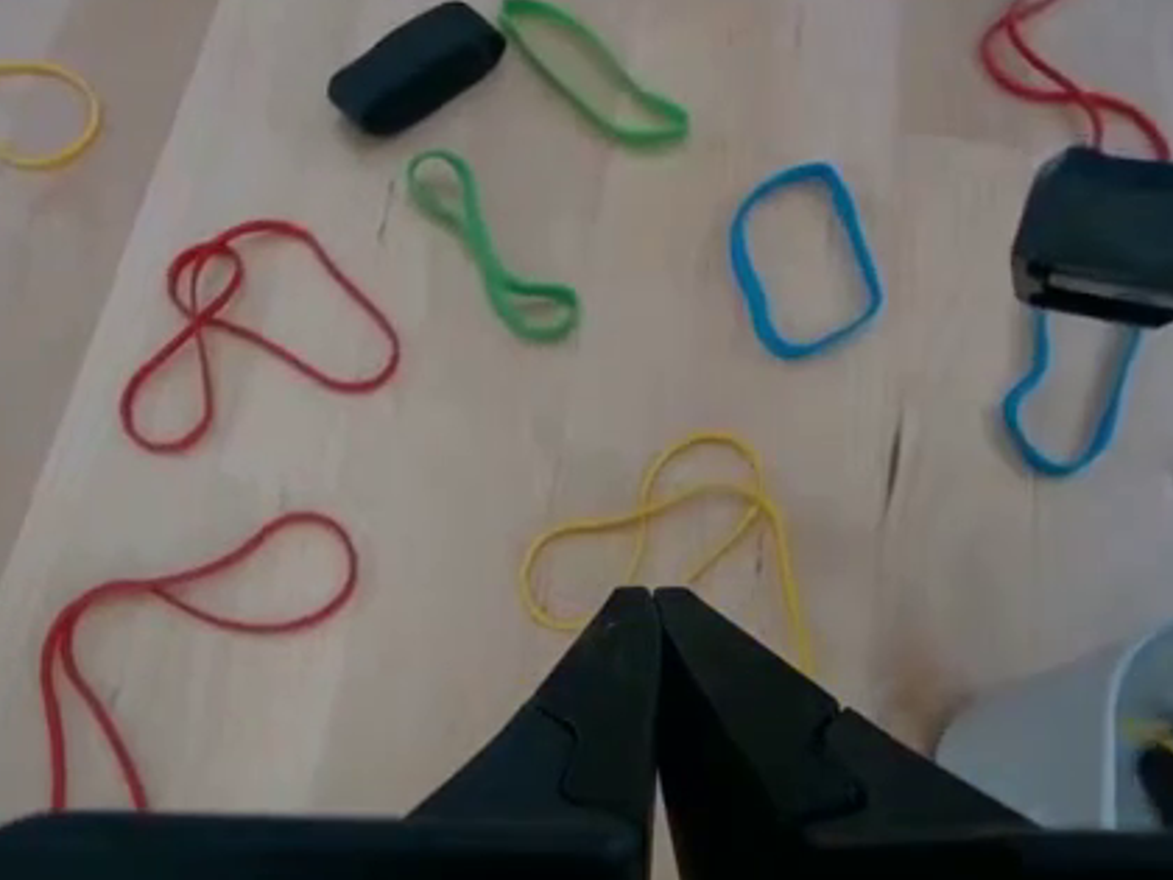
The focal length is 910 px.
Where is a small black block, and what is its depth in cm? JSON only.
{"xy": [428, 60], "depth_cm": 28.5}
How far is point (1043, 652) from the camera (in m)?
0.25
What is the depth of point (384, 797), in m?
0.23
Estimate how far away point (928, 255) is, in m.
0.29
